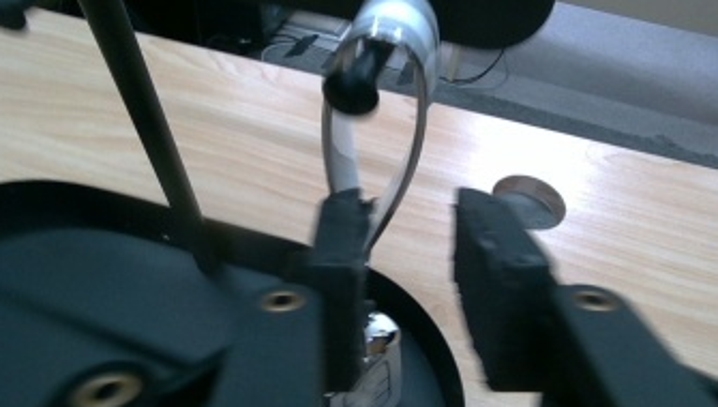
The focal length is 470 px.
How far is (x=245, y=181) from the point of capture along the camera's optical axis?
0.32 m

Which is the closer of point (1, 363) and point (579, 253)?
point (1, 363)

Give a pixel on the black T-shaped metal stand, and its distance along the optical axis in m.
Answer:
[138,97], 0.173 m

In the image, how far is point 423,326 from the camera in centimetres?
22.3

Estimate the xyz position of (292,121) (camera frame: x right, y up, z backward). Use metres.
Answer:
(-0.051, 0.063, -0.360)

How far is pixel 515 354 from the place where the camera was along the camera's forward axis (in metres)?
0.08

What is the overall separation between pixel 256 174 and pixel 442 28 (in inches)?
9.45

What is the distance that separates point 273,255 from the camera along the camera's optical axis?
0.820 feet

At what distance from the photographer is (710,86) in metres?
1.68

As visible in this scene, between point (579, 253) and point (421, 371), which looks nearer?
point (421, 371)

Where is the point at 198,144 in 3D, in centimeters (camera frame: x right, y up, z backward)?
(-11.5, 4.2, -33.7)

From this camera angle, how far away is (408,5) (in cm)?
8.5

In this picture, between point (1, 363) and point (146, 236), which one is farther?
point (146, 236)

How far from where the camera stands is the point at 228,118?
0.36 meters

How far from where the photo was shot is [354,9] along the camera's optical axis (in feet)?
0.33

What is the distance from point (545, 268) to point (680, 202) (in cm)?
31.4

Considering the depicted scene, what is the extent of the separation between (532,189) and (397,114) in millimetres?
119

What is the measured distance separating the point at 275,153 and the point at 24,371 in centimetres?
18.8
